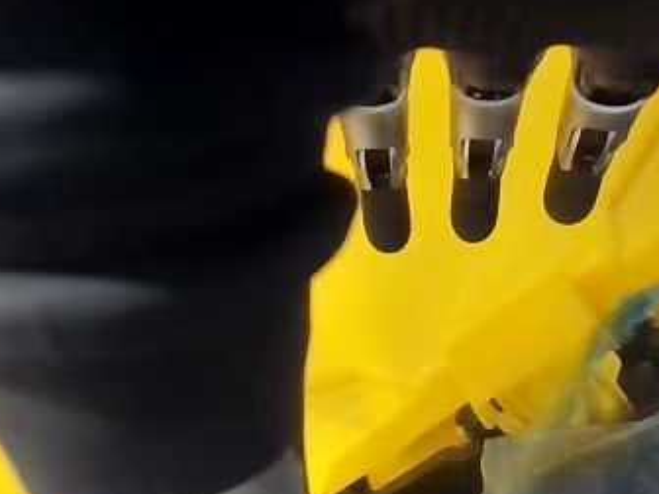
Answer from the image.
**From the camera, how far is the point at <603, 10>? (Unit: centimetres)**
Around 7.1 centimetres.

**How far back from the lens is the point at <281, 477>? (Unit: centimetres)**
It's roughly 6.0 centimetres from the lens.

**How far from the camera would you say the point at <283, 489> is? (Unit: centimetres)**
The depth is 6.1 centimetres.

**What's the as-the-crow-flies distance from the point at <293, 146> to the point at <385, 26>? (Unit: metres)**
Straight line: 0.019 metres.

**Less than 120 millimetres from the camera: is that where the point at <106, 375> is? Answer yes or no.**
Yes

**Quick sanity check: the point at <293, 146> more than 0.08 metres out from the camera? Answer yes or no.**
No

